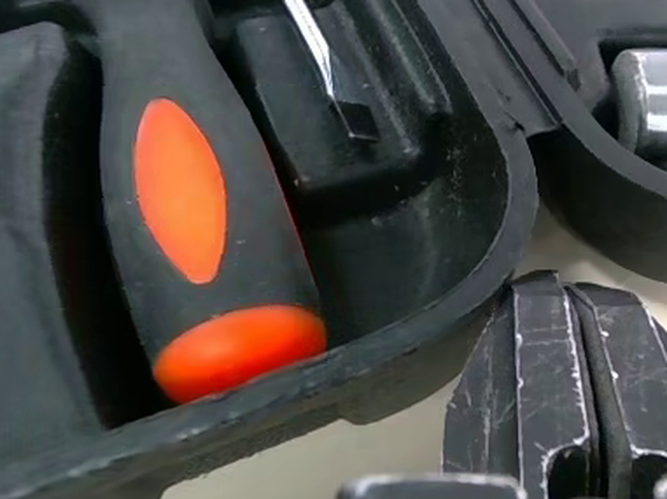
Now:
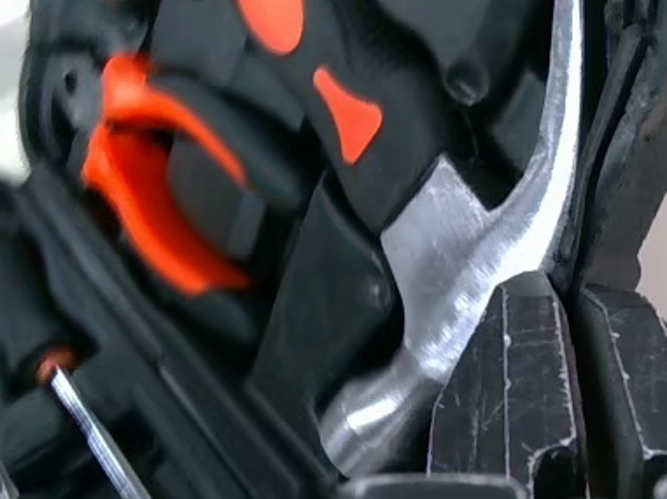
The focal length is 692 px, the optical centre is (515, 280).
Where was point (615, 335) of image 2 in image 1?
on the gripper
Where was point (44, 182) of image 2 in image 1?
out of view
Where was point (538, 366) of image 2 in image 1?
on the gripper
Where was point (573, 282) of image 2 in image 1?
moved
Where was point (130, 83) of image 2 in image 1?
out of view
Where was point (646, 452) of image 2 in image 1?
on the gripper
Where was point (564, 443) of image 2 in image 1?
on the gripper
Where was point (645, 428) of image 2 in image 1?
on the gripper
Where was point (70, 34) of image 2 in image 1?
out of view
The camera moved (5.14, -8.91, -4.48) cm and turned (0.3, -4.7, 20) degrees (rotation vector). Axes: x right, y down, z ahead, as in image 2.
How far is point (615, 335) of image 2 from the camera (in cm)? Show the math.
Match in image 1: it moves with the camera, so can't triangulate
Estimated depth ~ 8.2 cm
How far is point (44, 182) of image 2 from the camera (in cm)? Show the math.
Match in image 1: out of view, so can't triangulate
Estimated depth ~ 20.4 cm
